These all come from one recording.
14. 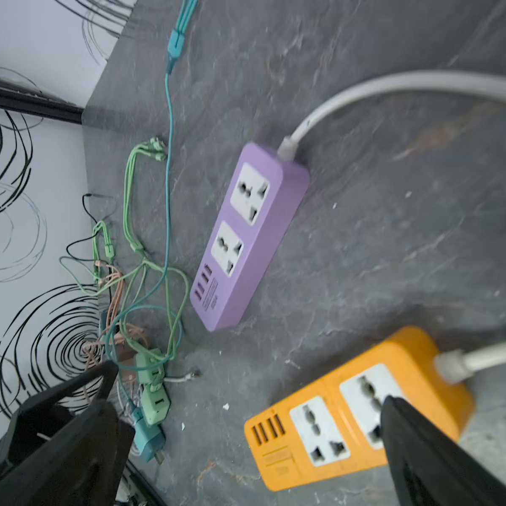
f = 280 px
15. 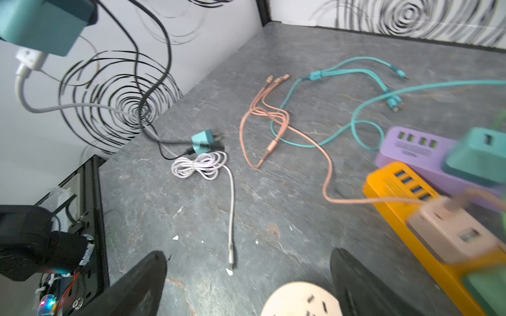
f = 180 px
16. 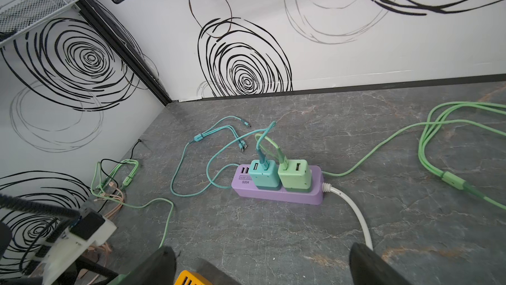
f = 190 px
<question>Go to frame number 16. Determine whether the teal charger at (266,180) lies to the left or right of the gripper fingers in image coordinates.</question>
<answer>Right.</answer>
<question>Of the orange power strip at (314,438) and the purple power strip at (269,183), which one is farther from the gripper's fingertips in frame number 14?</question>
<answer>The purple power strip.</answer>
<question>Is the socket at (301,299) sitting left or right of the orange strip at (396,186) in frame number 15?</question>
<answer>Left.</answer>
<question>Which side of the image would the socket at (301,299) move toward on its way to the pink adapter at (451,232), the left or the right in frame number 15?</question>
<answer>Right.</answer>
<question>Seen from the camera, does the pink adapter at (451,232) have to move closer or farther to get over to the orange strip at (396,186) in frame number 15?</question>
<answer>Farther.</answer>
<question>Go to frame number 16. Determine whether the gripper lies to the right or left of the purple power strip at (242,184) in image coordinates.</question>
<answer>Right.</answer>
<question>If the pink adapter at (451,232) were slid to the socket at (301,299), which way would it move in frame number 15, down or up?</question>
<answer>Down.</answer>
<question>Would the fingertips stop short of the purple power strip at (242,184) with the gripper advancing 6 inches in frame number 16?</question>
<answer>Yes.</answer>
